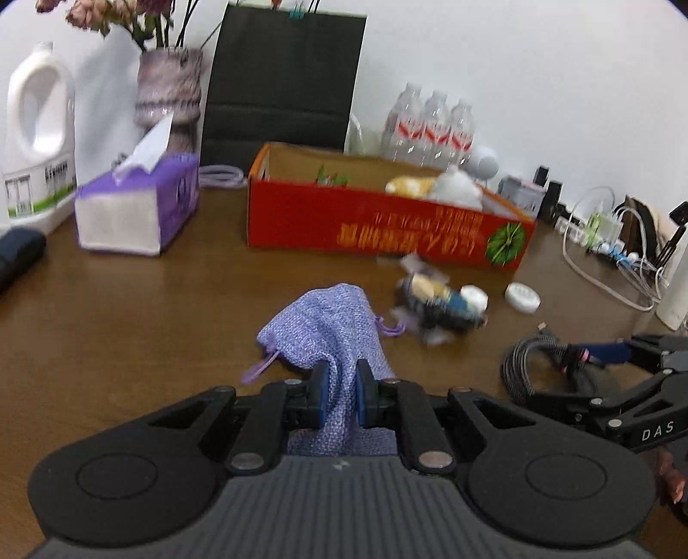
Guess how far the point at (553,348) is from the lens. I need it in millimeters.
221 millimeters.
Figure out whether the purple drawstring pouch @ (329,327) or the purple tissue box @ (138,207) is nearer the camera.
The purple drawstring pouch.
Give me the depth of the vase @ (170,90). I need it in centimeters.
41.6 centimeters.
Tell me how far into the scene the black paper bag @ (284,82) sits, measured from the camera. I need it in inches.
18.1 inches.
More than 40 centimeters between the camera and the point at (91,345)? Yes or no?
No.
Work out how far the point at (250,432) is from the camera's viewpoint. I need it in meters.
0.069 meters.
